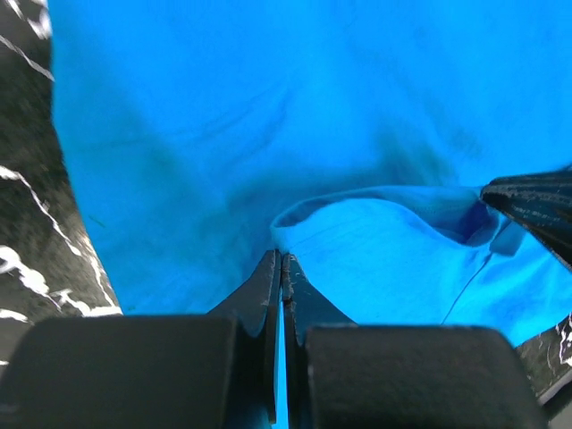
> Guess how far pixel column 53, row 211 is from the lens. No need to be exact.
16 cm
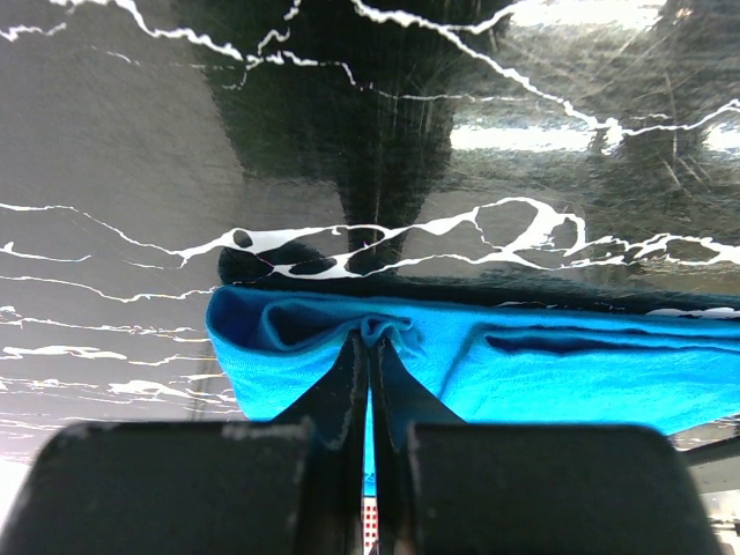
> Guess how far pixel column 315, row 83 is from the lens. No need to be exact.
7 cm
